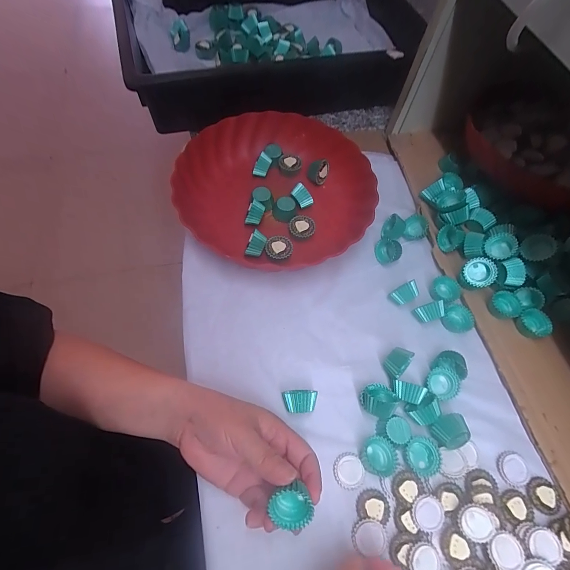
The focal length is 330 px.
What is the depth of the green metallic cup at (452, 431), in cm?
31.2
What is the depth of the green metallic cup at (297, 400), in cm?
32.0
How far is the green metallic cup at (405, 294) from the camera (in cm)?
38.6
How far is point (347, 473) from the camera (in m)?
0.30
